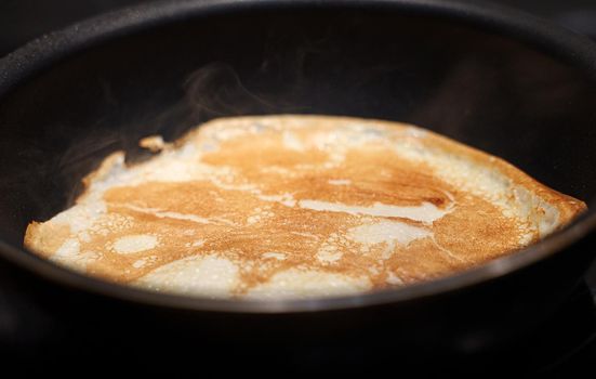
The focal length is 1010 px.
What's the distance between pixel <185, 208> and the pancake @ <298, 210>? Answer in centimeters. 4.5 cm
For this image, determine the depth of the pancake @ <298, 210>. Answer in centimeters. 39.7 cm
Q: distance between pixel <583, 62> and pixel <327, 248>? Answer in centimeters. 12.0 cm
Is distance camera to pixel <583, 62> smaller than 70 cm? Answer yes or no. yes
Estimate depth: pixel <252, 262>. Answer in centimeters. 35.4 cm
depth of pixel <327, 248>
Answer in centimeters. 36.7 cm
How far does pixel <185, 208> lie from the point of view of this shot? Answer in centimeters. 40.4 cm
